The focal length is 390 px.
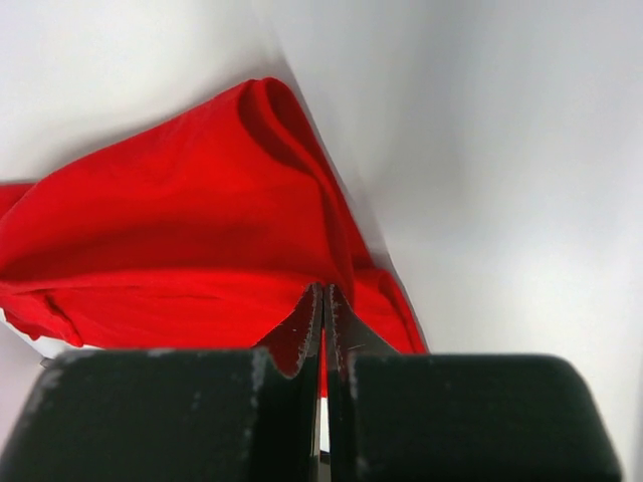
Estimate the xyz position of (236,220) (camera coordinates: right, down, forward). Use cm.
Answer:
(-4.4, -1.1, 19.8)

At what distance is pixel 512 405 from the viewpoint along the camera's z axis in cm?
3.2

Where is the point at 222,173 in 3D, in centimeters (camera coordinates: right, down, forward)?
(-4.7, -3.1, 18.0)

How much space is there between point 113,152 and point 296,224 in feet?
0.38

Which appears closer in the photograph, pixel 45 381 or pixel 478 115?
pixel 45 381

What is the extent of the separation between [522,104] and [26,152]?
309 millimetres

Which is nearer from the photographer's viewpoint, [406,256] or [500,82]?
[500,82]

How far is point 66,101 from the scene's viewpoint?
0.714 feet

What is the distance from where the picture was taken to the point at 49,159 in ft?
0.87

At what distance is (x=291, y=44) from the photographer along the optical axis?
145 millimetres

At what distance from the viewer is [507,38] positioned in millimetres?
117

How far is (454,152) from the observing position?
14.9 centimetres

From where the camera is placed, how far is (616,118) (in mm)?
121

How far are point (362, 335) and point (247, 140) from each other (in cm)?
10.3

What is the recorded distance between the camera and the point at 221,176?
0.18 m

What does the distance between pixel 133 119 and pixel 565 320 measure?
238 millimetres

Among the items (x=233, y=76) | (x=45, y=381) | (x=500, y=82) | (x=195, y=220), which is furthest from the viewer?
(x=195, y=220)

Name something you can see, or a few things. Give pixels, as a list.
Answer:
- red t-shirt (171, 241)
